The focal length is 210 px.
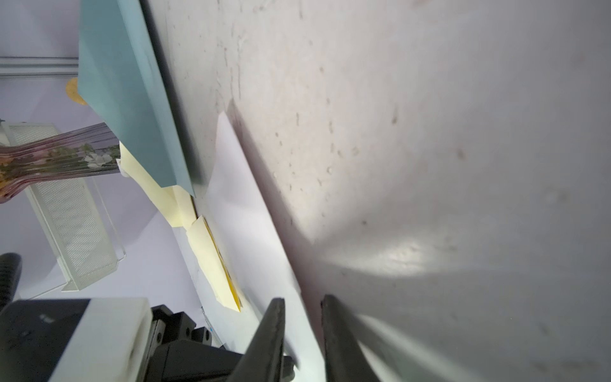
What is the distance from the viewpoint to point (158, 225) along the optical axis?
0.646m

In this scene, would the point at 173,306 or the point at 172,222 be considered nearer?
the point at 172,222

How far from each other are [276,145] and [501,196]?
72 millimetres

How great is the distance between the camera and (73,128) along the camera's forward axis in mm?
557

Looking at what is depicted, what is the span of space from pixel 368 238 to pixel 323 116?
0.039 meters

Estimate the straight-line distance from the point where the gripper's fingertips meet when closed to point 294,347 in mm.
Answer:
68

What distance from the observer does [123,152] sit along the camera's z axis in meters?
0.295

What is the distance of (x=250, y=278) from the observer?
6.71 inches

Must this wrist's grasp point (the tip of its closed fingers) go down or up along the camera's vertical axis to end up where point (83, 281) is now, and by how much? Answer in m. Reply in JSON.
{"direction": "down", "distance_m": 0.133}

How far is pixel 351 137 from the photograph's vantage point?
2.40 inches

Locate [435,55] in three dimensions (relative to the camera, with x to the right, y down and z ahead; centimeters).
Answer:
(2.6, -2.4, 4.1)

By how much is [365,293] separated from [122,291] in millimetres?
776

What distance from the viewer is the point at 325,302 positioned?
0.287ft

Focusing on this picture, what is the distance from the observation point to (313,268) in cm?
9.8

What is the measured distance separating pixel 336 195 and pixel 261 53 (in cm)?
5.6

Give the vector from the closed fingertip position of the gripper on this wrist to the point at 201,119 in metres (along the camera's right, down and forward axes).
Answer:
(-0.071, -0.094, 0.054)

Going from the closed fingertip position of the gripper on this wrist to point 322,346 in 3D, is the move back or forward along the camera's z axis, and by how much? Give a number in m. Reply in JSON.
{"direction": "forward", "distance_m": 0.018}

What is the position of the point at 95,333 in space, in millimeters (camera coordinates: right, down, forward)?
(-79, 52, 82)

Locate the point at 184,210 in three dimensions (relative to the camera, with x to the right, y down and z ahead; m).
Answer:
(-0.172, 0.033, 0.313)

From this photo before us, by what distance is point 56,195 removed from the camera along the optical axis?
0.433 meters

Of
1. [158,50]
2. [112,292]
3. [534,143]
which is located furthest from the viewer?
[112,292]

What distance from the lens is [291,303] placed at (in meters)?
0.124

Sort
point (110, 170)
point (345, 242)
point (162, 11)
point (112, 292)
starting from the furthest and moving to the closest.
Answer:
point (112, 292) > point (110, 170) > point (162, 11) > point (345, 242)

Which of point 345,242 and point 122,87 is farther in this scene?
point 122,87

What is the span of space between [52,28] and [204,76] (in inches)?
24.36
